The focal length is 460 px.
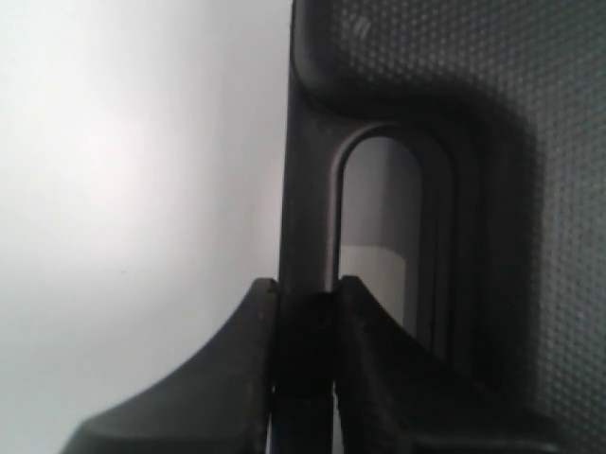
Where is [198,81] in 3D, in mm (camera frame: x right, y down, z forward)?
(-35, -42, 160)

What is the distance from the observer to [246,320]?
9.2 cm

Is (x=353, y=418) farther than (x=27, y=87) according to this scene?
No

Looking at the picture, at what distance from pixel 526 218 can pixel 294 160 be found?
0.05 m

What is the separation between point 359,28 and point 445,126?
0.03 metres

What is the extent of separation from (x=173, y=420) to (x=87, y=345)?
4.66 inches

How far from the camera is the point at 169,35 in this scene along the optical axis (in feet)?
0.53

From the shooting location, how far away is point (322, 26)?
0.09 metres

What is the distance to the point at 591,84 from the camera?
8.8 cm

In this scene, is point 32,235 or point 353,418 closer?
point 353,418

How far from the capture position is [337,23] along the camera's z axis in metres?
0.09

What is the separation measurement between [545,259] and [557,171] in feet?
0.06

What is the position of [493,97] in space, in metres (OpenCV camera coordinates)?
(0.036, -0.020, 0.088)

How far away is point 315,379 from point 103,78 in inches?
4.78

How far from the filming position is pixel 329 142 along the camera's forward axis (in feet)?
0.34

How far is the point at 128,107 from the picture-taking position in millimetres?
160

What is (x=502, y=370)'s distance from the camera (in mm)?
92

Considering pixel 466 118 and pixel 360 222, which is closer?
pixel 466 118

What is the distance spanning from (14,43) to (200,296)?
0.11m

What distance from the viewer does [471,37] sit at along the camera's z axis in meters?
0.09

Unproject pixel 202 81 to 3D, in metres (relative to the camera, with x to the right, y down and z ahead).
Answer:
(-0.034, -0.042, 0.160)
